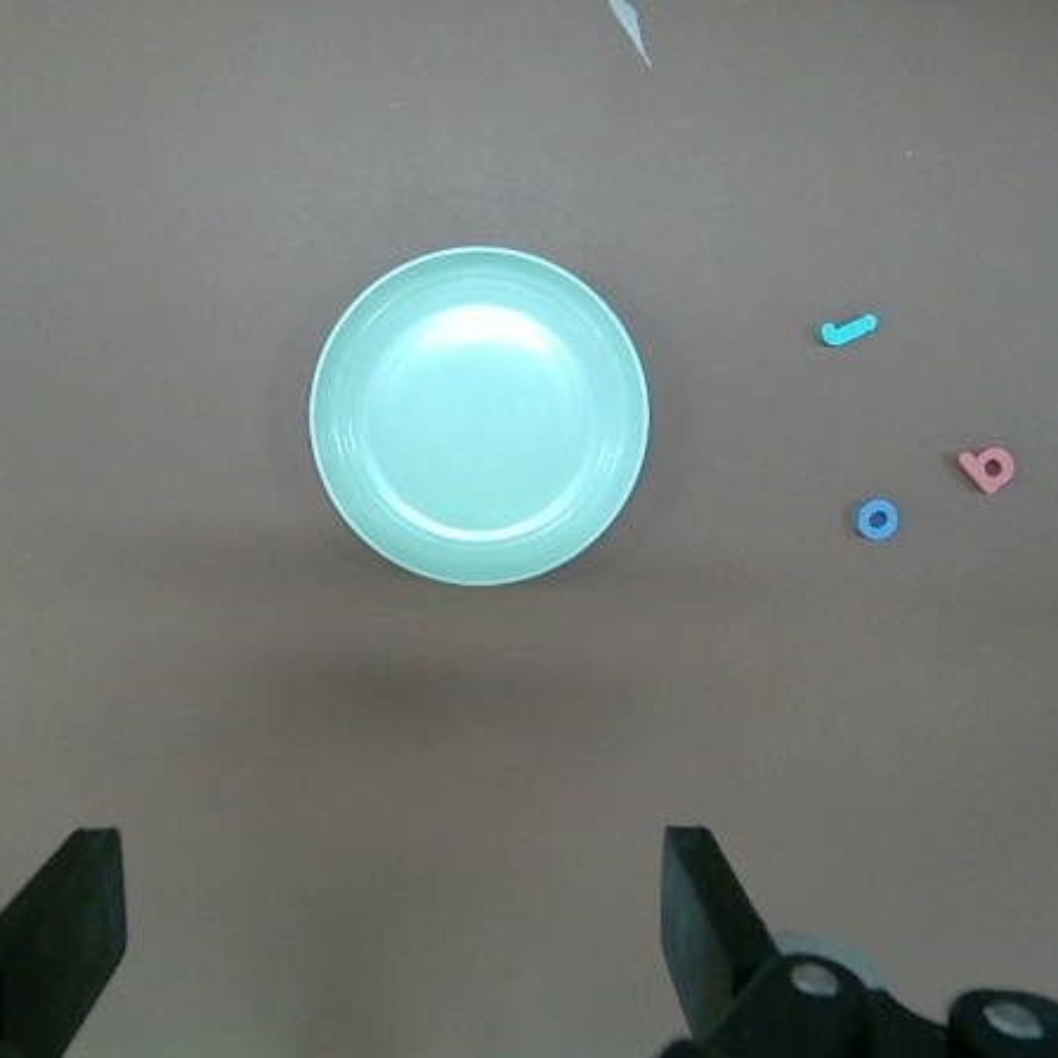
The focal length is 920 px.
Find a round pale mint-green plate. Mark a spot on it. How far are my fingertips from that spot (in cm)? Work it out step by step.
Where the fingertips would meet: pixel (396, 847), depth ≈ 16.4 cm
Round pale mint-green plate: pixel (480, 414), depth ≈ 55.4 cm
Ahead = object depth − fingertip depth = 55.4 − 16.4 = 39.0 cm
Right of the fingertips ≈ 2.7 cm
Down from the fingertips ≈ -11.5 cm
Straight-line distance = √(ahead² + right² + down²) = √(39.0² + 2.7² + (-11.5)²) = 40.7 cm
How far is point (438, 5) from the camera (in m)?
0.524
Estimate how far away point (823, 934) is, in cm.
60.8
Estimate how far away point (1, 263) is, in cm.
54.8
